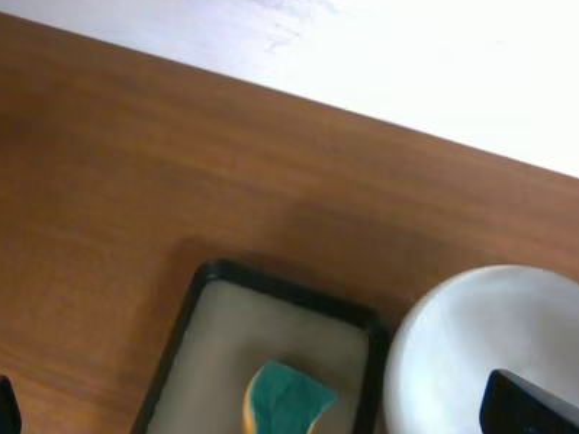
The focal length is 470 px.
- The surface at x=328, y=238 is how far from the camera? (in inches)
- 20.5 in, roughly.
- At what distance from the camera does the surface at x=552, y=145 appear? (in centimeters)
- Approximately 59.6 cm.
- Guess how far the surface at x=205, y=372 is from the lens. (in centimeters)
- 42.0 cm, roughly.
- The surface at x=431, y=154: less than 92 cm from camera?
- Yes.
